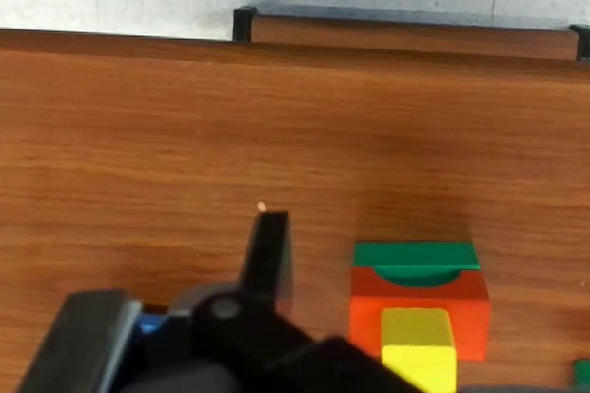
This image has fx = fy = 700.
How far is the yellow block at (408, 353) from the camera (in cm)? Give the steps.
True size ≈ 2.9 cm
Edges: (381, 353), (456, 353)
Size in the image = 456 - 381 = 75 px
Depth = focal length · true size / size in the image = 700 · 2.9 / 75 = 27.1 cm
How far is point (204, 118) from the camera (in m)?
0.34
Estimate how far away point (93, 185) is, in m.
0.35
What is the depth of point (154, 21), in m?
1.08
